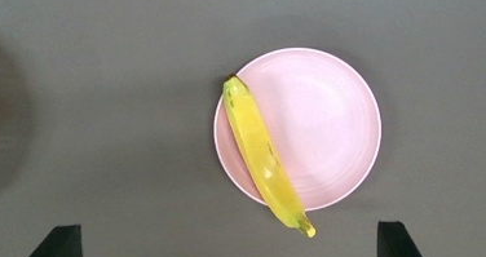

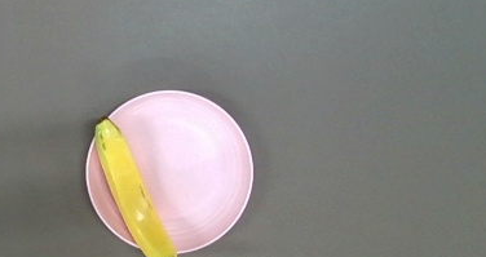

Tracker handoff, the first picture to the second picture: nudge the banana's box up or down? down
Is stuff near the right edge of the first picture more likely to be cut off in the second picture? no
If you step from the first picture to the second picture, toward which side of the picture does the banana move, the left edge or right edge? left edge
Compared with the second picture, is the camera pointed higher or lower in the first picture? lower
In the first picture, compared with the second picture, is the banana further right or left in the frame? right
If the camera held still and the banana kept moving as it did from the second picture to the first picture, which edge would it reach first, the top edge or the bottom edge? the top edge
